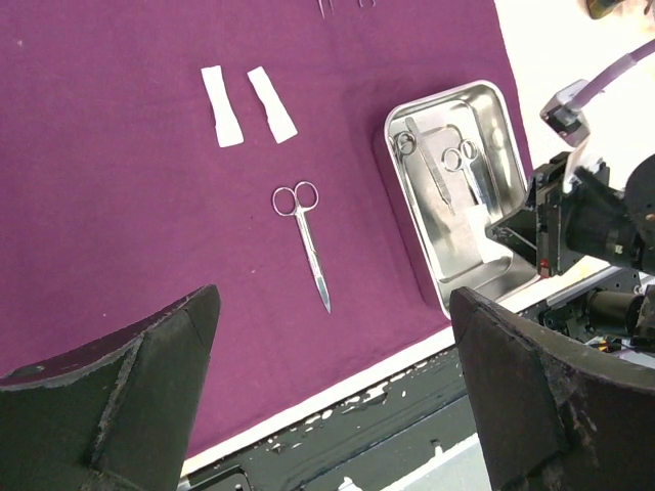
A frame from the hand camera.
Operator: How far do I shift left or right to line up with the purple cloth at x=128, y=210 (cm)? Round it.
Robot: Left by 18 centimetres
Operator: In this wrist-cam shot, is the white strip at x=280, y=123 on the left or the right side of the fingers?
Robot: Left
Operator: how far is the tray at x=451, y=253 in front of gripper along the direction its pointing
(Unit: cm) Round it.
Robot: Approximately 22 centimetres
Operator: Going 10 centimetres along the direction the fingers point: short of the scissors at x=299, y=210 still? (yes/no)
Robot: Yes
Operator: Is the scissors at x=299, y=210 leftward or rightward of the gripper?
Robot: Left
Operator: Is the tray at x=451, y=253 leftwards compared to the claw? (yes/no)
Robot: No
